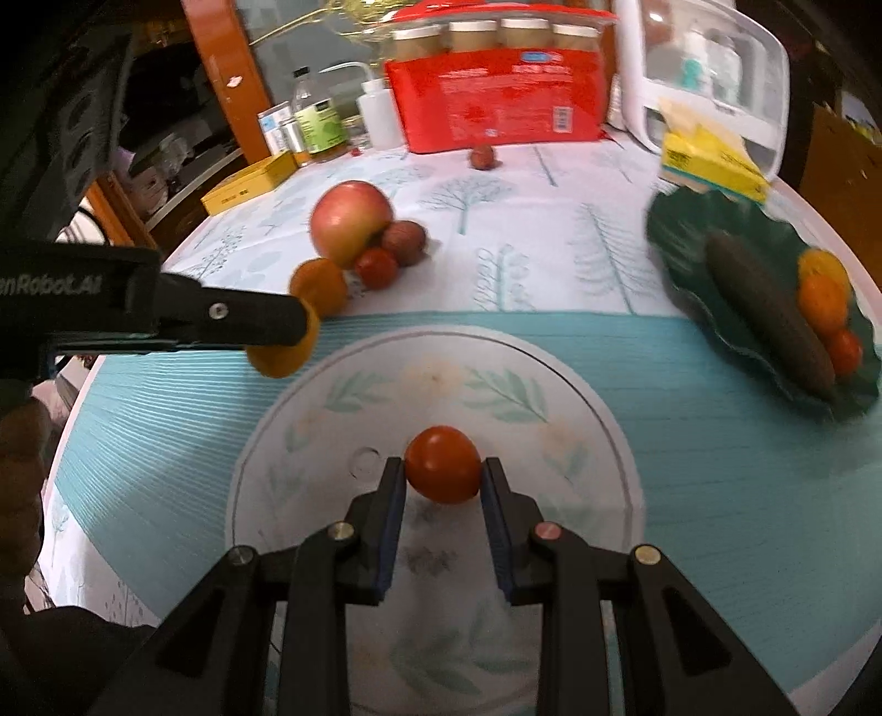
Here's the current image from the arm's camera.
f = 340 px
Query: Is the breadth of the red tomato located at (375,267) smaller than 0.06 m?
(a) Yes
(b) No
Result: (a)
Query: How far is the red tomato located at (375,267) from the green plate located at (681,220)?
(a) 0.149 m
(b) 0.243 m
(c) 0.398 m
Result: (b)
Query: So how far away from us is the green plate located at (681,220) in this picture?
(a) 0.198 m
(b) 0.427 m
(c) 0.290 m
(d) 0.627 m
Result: (a)
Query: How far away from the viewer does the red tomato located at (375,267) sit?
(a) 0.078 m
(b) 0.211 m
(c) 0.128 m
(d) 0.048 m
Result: (b)
